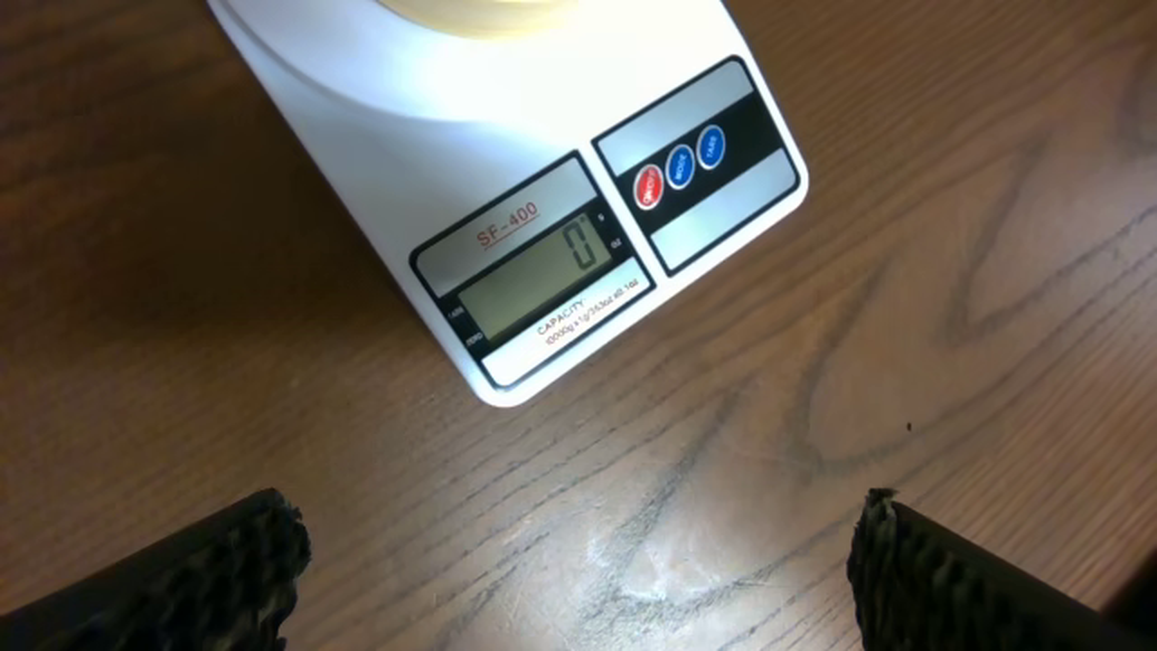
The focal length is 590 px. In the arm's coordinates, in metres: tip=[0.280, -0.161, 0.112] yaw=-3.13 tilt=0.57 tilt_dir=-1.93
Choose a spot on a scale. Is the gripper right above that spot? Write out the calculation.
Scale: at (561, 163)
Going straight down, the gripper lands at: (504, 442)
Offset right in the picture ≈ 0.014 m
Offset up in the picture ≈ 0.096 m
Picture right, in the arm's axes = (cos(yaw), sin(yaw)) = (cos(-3.13), sin(-3.13)) = (-1.000, -0.012)
Picture up, in the arm's axes = (-sin(yaw), cos(yaw)) = (0.012, -1.000)
Move = offset right × picture right + offset up × picture up = 0.014 × (-1.000, -0.012) + 0.096 × (0.012, -1.000) = (-0.013, -0.096) m
Target = tip + move = (0.280, -0.161) + (-0.013, -0.096) = (0.267, -0.257) m
Distance to move = √((-0.013)² + (-0.096)²) = 0.097 m
Lined up (within 0.02 m)? 0.097 ≥ 0.02, so no
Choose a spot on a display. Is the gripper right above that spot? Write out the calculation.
Display: at (568, 255)
Going straight down, the gripper lands at: (504, 442)
Offset right in the picture ≈ 0.018 m
Offset up in the picture ≈ 0.066 m
Picture right, in the arm's axes = (cos(yaw), sin(yaw)) = (cos(-3.13), sin(-3.13)) = (-1.000, -0.012)
Picture up, in the arm's axes = (-sin(yaw), cos(yaw)) = (0.012, -1.000)
Move = offset right × picture right + offset up × picture up = 0.018 × (-1.000, -0.012) + 0.066 × (0.012, -1.000) = (-0.017, -0.066) m
Target = tip + move = (0.280, -0.161) + (-0.017, -0.066) = (0.263, -0.227) m
Distance to move = √((-0.017)² + (-0.066)²) = 0.068 m
Lined up (within 0.02 m)? 0.068 ≥ 0.02, so no
